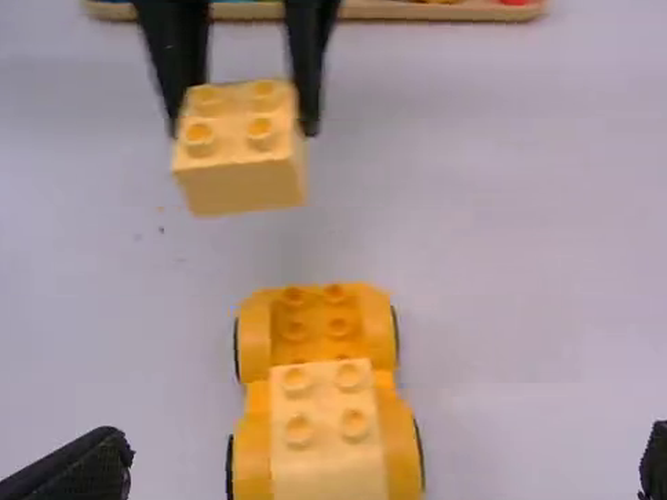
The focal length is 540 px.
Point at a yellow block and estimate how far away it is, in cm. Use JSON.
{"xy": [239, 150], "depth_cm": 14.3}
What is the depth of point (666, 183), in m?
0.315
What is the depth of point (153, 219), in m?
0.267
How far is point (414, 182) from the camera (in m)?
0.300
